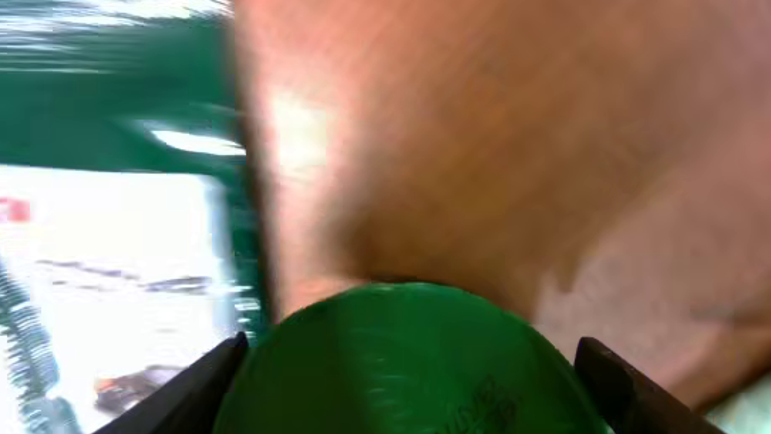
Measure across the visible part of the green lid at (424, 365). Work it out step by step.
Actual span: about 5.7 cm
Opposite edges: (243, 365), (569, 365)
Apparent span = 569 - 243 = 326 px
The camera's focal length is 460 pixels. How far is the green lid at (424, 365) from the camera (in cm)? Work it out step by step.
Depth = focal length * actual span / apparent span = 460 * 5.7 / 326 = 8.0 cm
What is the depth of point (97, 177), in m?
0.106
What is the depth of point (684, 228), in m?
0.098
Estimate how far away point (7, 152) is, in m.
0.107
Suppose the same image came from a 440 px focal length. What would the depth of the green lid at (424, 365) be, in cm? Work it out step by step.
Depth = focal length * actual span / apparent span = 440 * 5.7 / 326 = 7.7 cm
